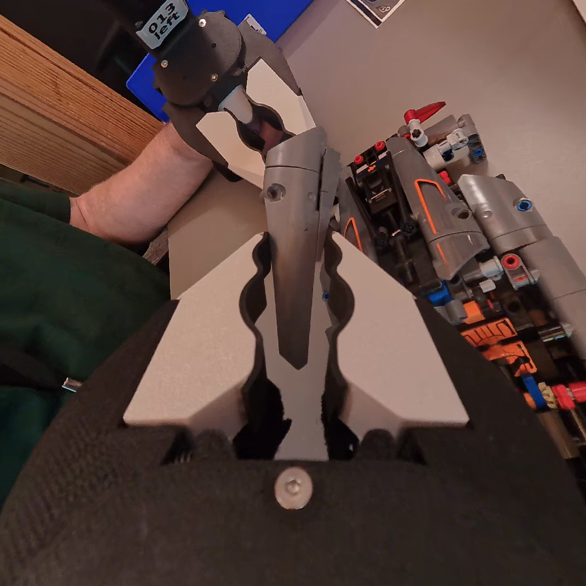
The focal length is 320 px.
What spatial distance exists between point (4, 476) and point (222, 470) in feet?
1.038

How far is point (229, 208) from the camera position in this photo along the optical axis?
0.359m

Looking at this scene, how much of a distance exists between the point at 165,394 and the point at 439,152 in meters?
0.185

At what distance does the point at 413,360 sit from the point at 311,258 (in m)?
0.074

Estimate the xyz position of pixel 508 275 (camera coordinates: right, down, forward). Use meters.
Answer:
(0.096, -0.009, 0.141)

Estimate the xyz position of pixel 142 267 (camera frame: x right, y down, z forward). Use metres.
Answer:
(-0.194, -0.035, 0.416)

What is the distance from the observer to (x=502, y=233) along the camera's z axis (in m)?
0.143

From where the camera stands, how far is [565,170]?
0.171 meters

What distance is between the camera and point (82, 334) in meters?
0.326

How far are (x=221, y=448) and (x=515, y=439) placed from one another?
2.13 inches

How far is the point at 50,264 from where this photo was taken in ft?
1.126

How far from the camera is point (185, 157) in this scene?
1.174 feet

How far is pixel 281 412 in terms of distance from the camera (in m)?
0.257

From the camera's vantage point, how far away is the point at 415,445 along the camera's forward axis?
6.4cm

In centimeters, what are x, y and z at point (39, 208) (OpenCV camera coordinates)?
(-32.6, -11.1, 41.0)

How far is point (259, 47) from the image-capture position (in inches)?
8.48
